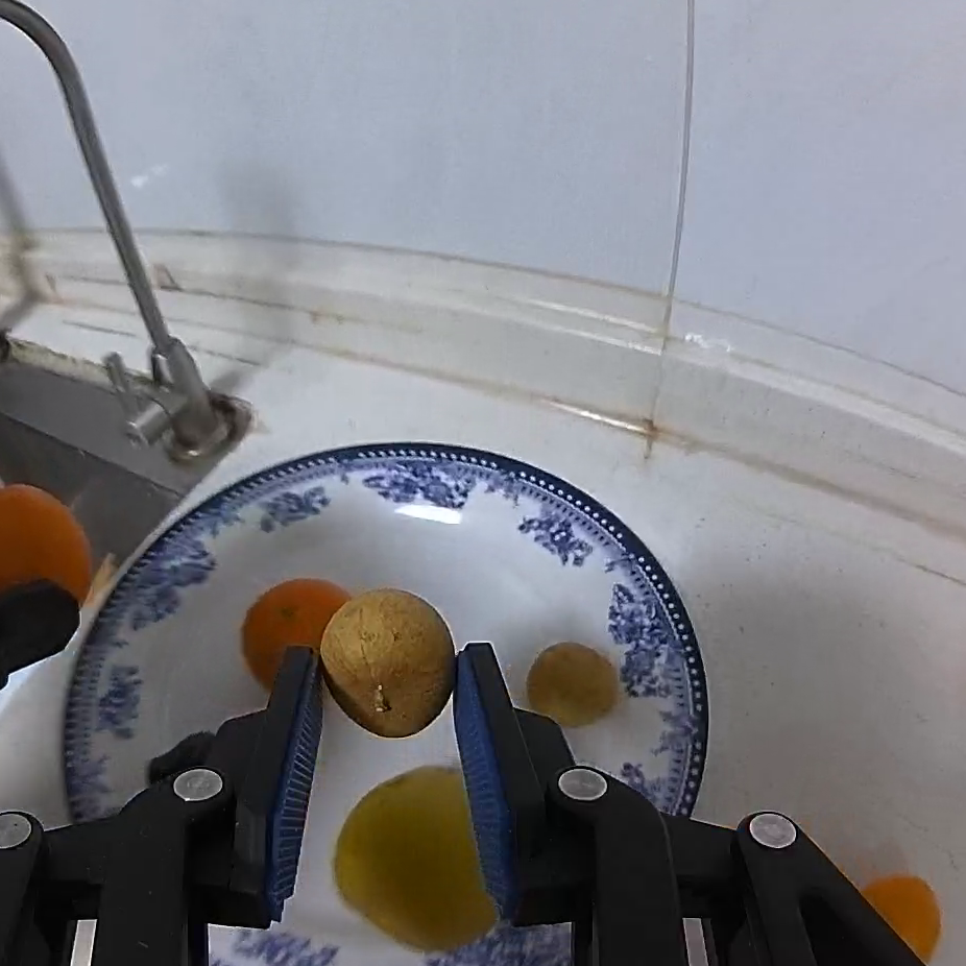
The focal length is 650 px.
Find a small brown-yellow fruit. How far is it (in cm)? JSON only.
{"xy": [386, 650], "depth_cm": 10.8}
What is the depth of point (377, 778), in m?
0.19
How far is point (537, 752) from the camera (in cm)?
8.6
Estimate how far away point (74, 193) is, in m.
0.40
